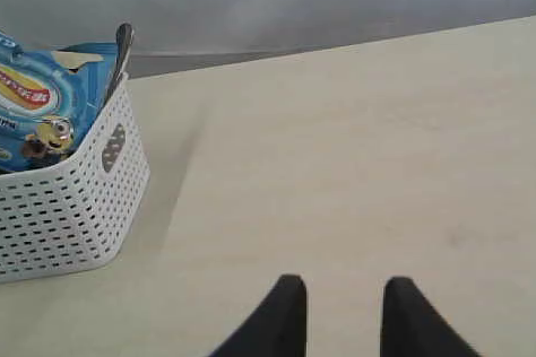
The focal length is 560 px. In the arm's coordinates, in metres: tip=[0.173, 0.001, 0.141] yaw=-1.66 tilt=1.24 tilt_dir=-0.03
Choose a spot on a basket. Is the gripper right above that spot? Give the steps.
Basket: pixel (50, 219)
Where the gripper would land: below the picture
Gap right in the picture ≈ -0.202 m
Gap up in the picture ≈ 0.194 m
Picture right, in the arm's axes = (cos(yaw), sin(yaw)) = (cos(-1.66), sin(-1.66)) = (-0.089, -0.996)
Picture up, in the arm's axes = (-sin(yaw), cos(yaw)) = (0.996, -0.089)
Move = gap right × picture right + gap up × picture up = -0.202 × (-0.089, -0.996) + 0.194 × (0.996, -0.089) = (0.211, 0.184) m
Target = tip + move = (0.173, 0.001) + (0.211, 0.184) = (0.384, 0.185) m
Distance to move = √(0.211² + 0.184²) = 0.280 m
Lined up (within 0.02 m)? 0.280 ≥ 0.02, so no
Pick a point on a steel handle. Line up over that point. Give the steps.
Steel handle: pixel (121, 52)
Where the gripper would land: below the picture
Gap right in the picture ≈ -0.179 m
Gap up in the picture ≈ 0.336 m
Picture right, in the arm's axes = (cos(yaw), sin(yaw)) = (cos(-1.66), sin(-1.66)) = (-0.089, -0.996)
Picture up, in the arm's axes = (-sin(yaw), cos(yaw)) = (0.996, -0.089)
Move = gap right × picture right + gap up × picture up = -0.179 × (-0.089, -0.996) + 0.336 × (0.996, -0.089) = (0.351, 0.148) m
Target = tip + move = (0.173, 0.001) + (0.351, 0.148) = (0.524, 0.149) m
Distance to move = √(0.351² + 0.148²) = 0.381 m
Lined up to begin with (within 0.02 m)? 0.381 ≥ 0.02, so no
